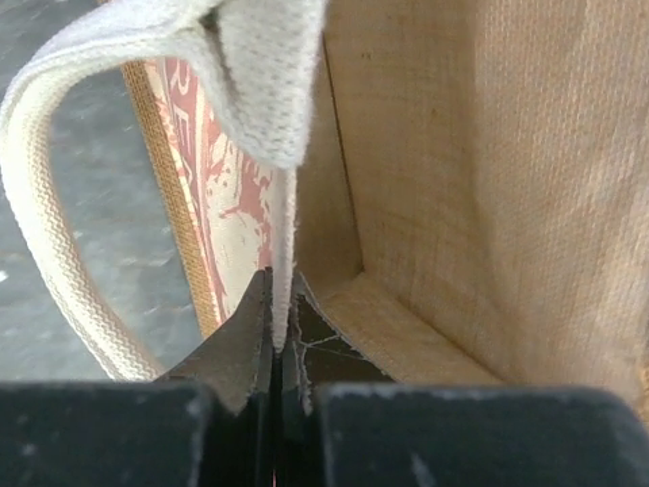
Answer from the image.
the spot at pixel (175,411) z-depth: 3.3 centimetres
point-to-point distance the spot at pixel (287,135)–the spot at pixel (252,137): 0.7 centimetres
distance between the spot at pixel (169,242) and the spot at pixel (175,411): 34.3 centimetres
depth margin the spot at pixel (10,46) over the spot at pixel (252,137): 19.6 centimetres
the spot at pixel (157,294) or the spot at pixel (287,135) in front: the spot at pixel (287,135)
